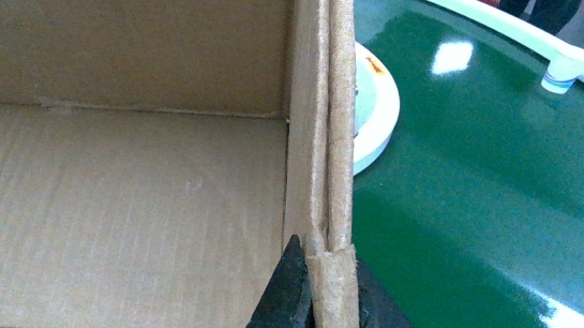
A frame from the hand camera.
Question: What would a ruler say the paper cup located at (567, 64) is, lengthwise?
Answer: 4.0 inches

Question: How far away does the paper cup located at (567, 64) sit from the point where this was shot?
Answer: 33.4 inches

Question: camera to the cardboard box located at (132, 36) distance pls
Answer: 9.3 inches

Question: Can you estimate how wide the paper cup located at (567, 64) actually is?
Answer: 2.4 inches

